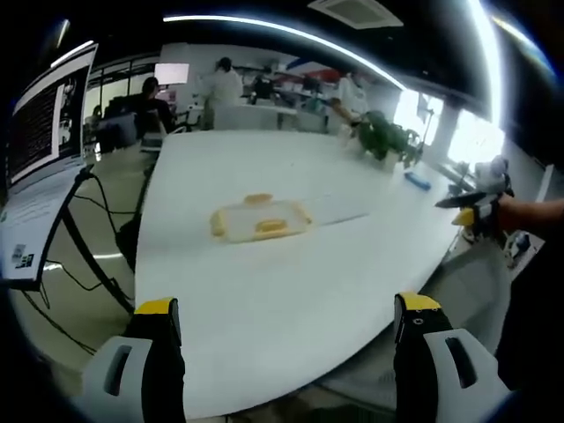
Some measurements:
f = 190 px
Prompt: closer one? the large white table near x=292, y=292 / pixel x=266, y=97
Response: The large white table near x=292, y=292

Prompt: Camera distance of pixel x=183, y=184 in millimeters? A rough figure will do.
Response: 461 mm

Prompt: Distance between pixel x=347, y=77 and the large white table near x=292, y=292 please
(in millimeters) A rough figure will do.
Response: 1937 mm

